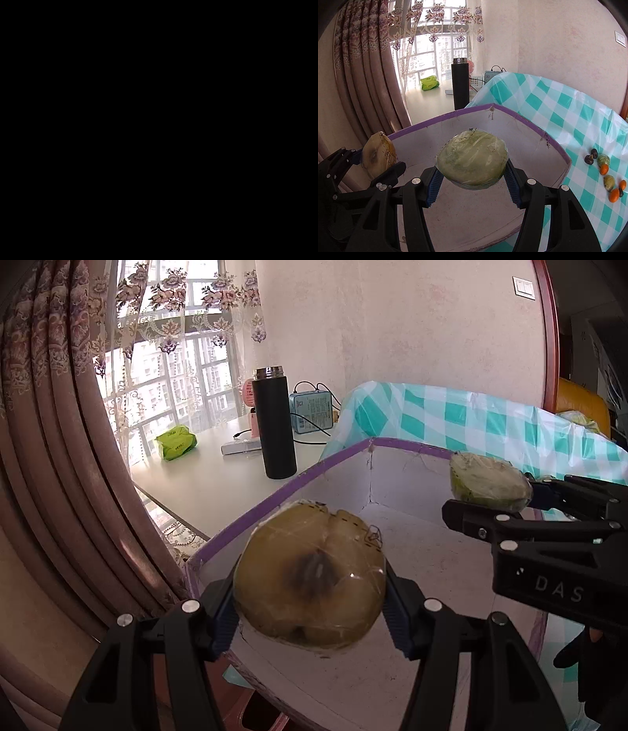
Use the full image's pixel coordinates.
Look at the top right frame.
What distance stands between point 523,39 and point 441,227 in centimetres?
100.4

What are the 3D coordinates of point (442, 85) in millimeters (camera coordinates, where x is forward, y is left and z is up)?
(852, 241, 332)

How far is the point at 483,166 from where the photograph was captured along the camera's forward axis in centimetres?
9.2

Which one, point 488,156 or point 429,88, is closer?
point 488,156

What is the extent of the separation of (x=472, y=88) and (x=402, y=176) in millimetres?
636

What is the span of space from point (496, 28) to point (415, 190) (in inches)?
40.60

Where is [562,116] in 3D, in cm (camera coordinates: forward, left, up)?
(37.3, -35.2, 4.8)

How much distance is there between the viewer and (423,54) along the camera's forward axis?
846mm

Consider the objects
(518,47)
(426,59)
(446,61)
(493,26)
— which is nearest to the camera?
(518,47)

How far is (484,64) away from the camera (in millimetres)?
966

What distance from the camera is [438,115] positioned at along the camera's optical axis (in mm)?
488

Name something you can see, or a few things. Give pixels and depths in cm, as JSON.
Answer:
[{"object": "green wrapped half fruit", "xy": [473, 157], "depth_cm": 9.8}, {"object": "teal checked cloth", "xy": [570, 108], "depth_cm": 36.8}, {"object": "box", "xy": [525, 137], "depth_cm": 26.4}]

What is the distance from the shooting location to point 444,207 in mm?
211

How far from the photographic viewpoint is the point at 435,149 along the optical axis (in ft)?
1.031

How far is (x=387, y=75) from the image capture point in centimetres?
45.7

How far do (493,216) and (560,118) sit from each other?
1.331 feet

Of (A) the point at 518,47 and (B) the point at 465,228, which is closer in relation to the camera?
(B) the point at 465,228

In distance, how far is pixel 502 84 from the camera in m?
0.328
